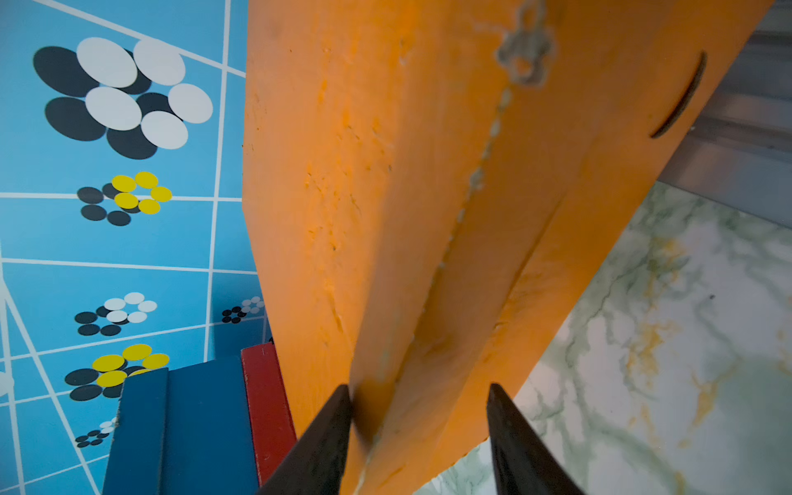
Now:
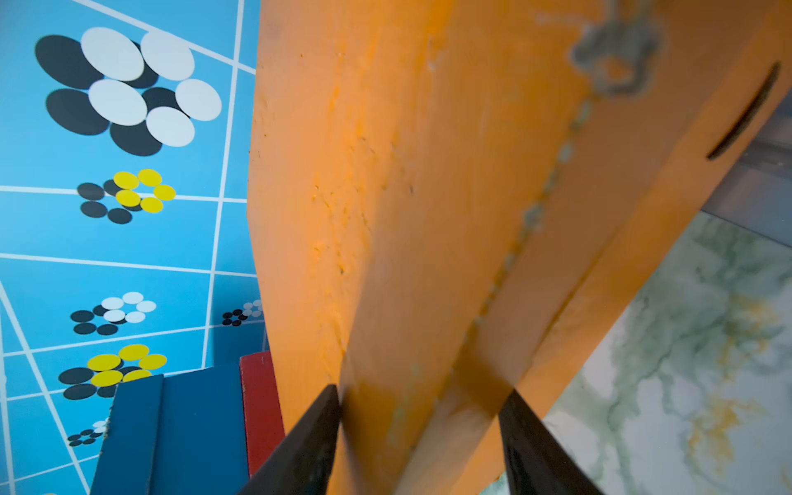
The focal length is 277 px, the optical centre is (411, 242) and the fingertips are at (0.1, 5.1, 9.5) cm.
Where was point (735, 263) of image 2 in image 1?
[654, 210]
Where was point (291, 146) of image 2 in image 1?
[280, 137]
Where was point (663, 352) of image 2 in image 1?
[604, 293]
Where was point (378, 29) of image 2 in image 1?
[358, 28]
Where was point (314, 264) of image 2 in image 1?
[309, 246]
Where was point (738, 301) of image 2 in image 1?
[657, 242]
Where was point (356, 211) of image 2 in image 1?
[345, 192]
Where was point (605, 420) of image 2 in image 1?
[564, 359]
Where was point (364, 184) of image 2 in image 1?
[351, 167]
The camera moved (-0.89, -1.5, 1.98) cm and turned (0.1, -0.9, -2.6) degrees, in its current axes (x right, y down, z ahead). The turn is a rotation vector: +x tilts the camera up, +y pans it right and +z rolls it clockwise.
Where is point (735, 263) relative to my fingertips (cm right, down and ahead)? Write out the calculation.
Same point in image 1: (654, 210)
Lens distortion: small
With the camera's turn undone = (654, 210) rotated by (-0.1, 0.9, 2.6) degrees = (663, 221)
Parallax in x = 663 - 735 = -72 px
Pixels from centre = 663 - 411 = 252 px
Depth = (focal length × move right - pixels from centre × move ahead) / parallax = (277 × (-0.89) - 252 × 1.98) / (-72) = (-246.53 - 498.96) / (-72) = -745.49 / (-72) = 10.4 cm
Right of the camera = (x - centre x) × depth / focal length = (735 - 411) × 10.4 / 277 = 12.2 cm
Down from the camera = (y - centre y) × depth / focal length = (263 - 242) × 10.4 / 277 = 0.8 cm
From the fingertips = (right, down, depth) - fingertips = (12.2, 0.8, 10.4) - (0.1, 5.1, 9.5) = (12.1, -4.3, 0.9) cm
Is that point where the fingertips would close? no
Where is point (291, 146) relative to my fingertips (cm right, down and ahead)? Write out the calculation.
Same point in image 1: (280, 137)
Lens distortion: small, but non-square pixels can throw off triangulation
Depth ≈ 15.4 cm
Right of the camera ≈ -6.7 cm
Down from the camera ≈ -5.0 cm
From the fingertips = (right, down, depth) - fingertips = (-6.7, -5.0, 15.4) - (0.1, 5.1, 9.5) = (-6.8, -10.1, 5.9) cm
Is that point where the fingertips would close? no
